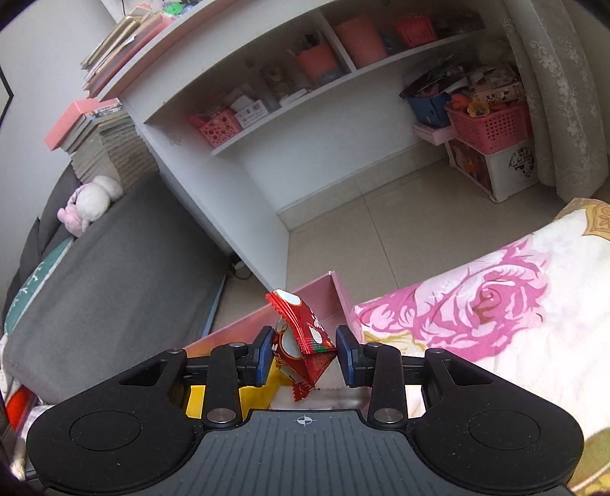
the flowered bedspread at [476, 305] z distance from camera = 0.188 metres
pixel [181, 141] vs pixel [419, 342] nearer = pixel [419, 342]
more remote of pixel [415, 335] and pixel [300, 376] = pixel [415, 335]
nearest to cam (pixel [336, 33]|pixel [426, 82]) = pixel [336, 33]
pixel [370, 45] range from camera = 0.598 metres
